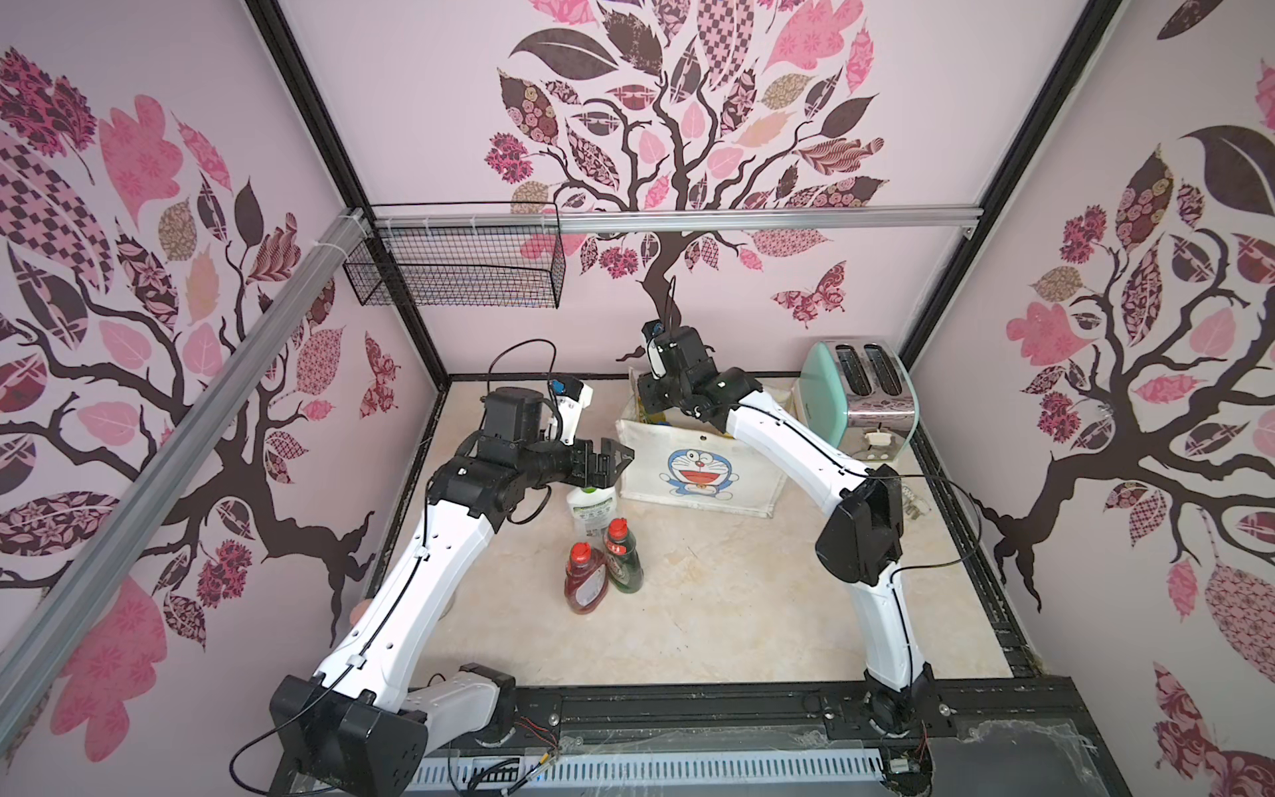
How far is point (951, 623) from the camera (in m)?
0.85
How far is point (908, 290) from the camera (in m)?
1.14
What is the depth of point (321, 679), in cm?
39.0
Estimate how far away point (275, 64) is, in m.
0.72
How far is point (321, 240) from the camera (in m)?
0.82
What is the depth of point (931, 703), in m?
0.76
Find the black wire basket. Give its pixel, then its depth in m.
(507, 254), 0.972 m
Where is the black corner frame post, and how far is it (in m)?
(318, 112), 0.776 m
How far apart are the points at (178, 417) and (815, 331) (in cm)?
117.8
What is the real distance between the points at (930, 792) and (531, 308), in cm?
99.3
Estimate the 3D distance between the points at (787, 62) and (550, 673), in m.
1.06
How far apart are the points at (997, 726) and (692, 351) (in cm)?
74.7
